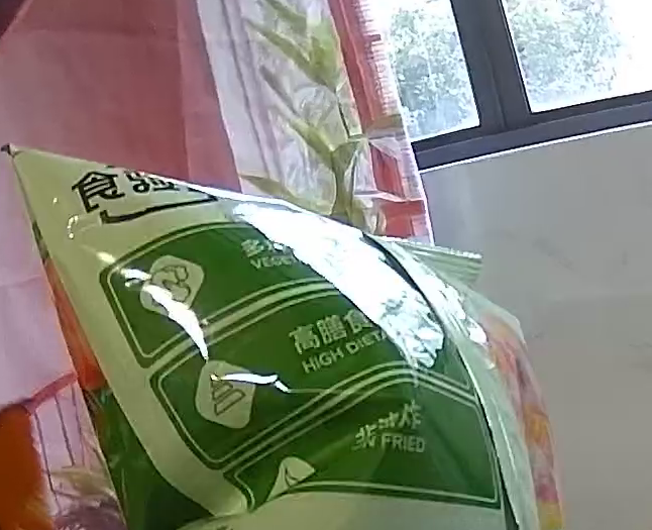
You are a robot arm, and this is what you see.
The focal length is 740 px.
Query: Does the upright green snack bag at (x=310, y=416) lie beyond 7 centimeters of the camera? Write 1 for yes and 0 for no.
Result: 1
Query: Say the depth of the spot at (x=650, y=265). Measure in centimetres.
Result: 144.8 centimeters.
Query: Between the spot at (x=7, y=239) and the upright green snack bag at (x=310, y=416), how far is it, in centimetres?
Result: 100.3 centimeters.
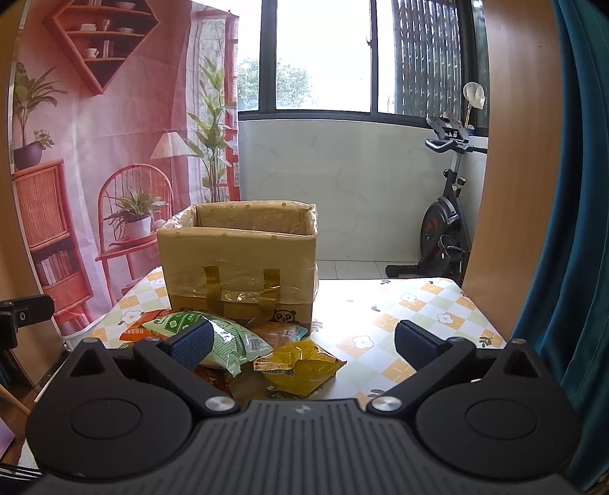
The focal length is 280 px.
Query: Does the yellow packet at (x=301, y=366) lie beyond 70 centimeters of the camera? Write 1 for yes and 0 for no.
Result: 0
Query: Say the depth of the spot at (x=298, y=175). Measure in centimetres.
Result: 184.0 centimeters.
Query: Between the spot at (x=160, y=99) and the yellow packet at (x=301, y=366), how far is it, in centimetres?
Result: 127.5 centimeters.
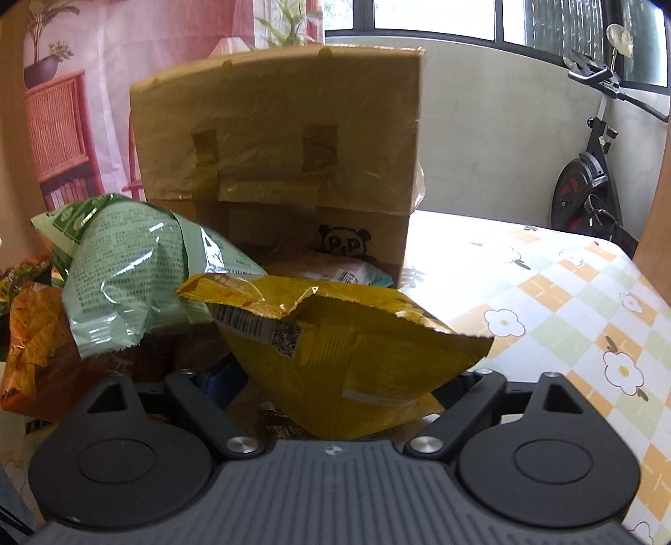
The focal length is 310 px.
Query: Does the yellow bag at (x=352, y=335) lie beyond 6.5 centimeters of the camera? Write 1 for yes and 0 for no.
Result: 1
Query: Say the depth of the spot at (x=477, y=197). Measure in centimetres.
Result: 154.3 centimeters.
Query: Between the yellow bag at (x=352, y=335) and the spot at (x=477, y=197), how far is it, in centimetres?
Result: 171.1 centimeters.
